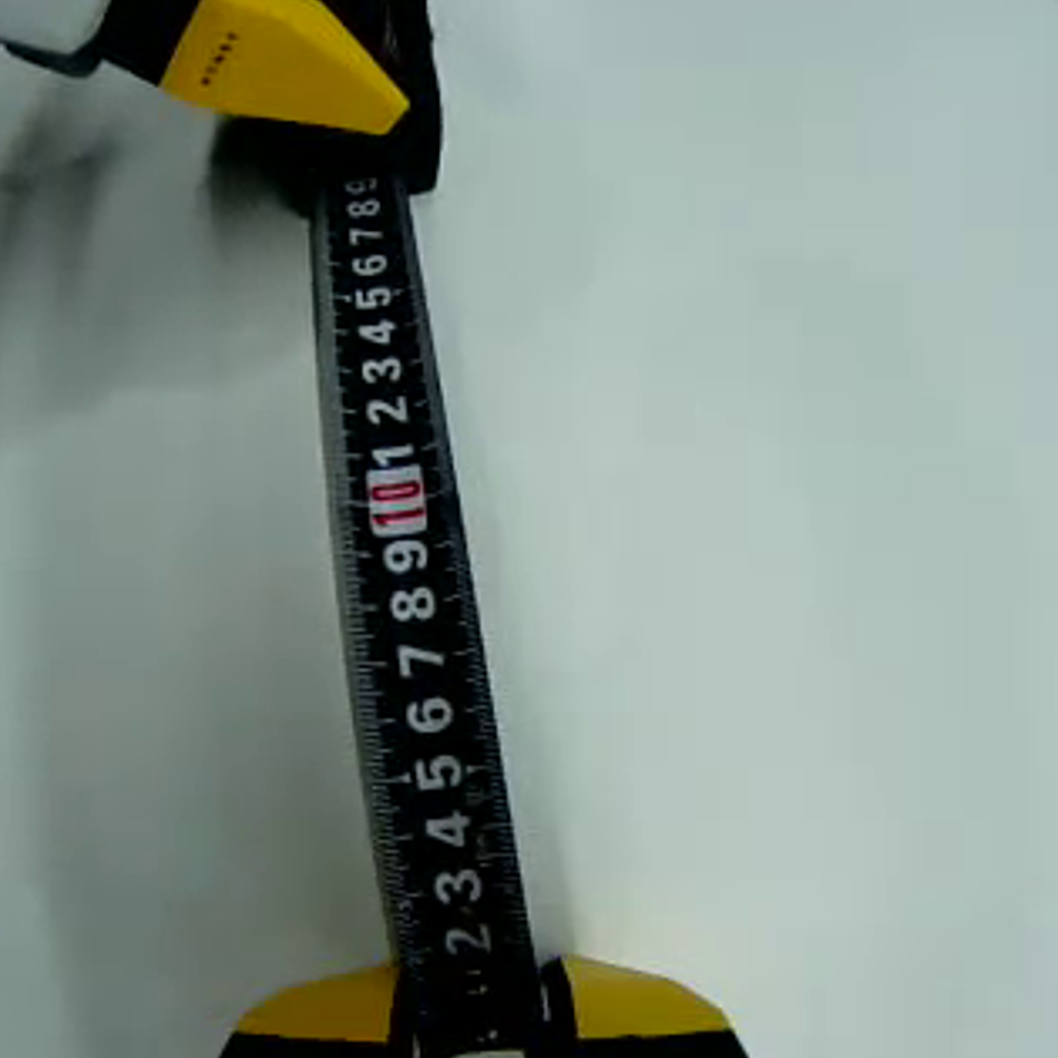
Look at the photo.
Q: Is the breadth of the black tape measure smaller than 5 cm?
A: Yes
Q: Range to the black tape measure? In cm, please.
A: Roughly 11.5 cm
